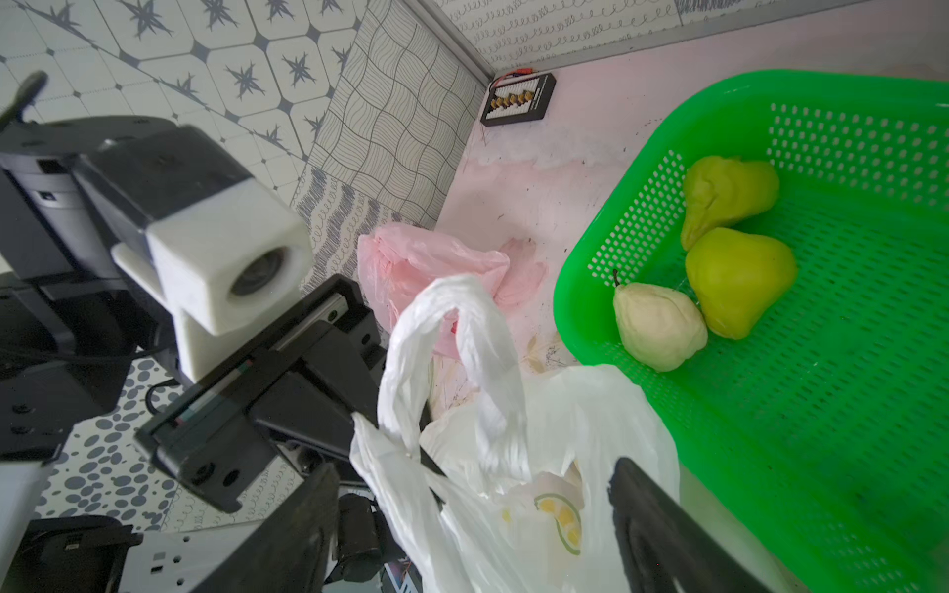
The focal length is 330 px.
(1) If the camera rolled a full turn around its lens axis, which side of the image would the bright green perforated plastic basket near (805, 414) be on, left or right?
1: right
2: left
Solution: 1
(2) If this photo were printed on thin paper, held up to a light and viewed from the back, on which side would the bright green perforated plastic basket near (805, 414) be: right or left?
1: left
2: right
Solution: 1
